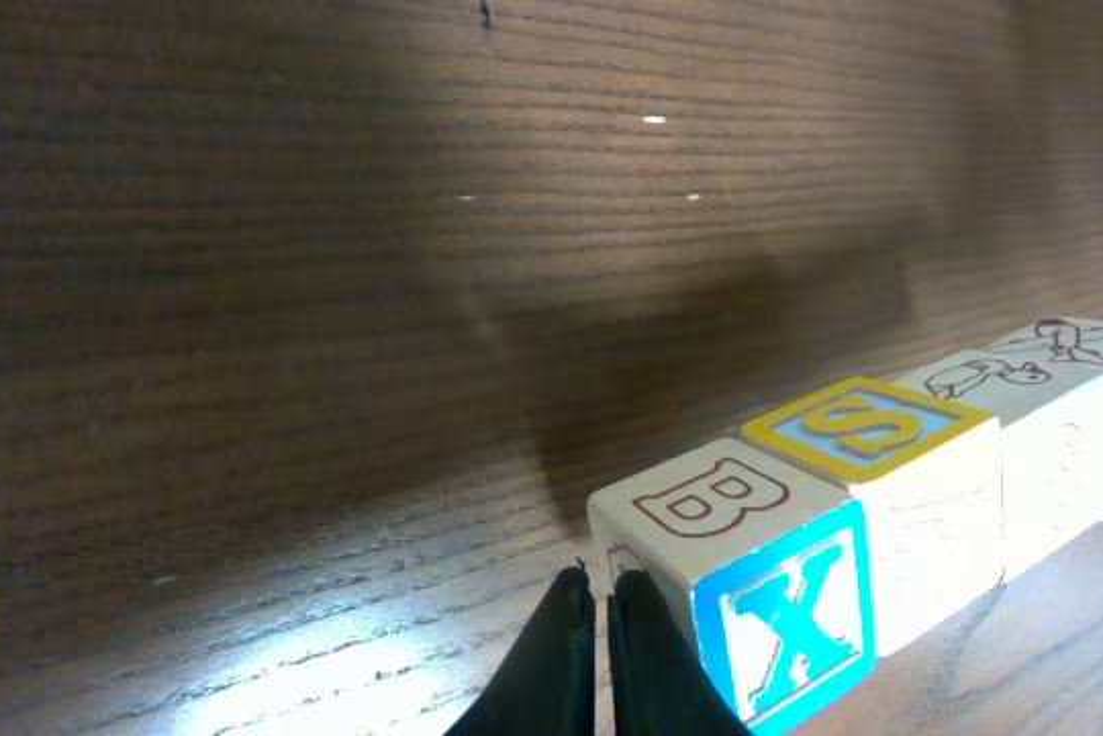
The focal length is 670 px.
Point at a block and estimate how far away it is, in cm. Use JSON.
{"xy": [744, 532], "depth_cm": 8.8}
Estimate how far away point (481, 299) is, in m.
0.12
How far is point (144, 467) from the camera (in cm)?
9.2
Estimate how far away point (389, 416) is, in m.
0.11
